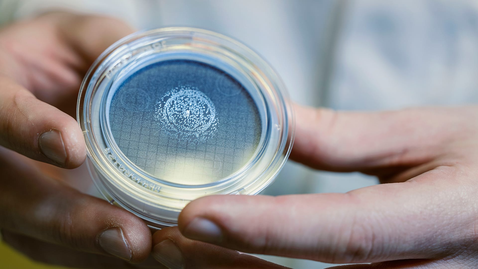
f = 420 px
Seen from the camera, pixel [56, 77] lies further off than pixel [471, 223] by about 1.7 inches.
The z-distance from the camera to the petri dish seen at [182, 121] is 4.9 inches.
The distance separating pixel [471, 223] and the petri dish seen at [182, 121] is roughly 3.5 inches.
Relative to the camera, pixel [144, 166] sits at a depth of 4.8 inches.
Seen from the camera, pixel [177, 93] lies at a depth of 5.1 inches.
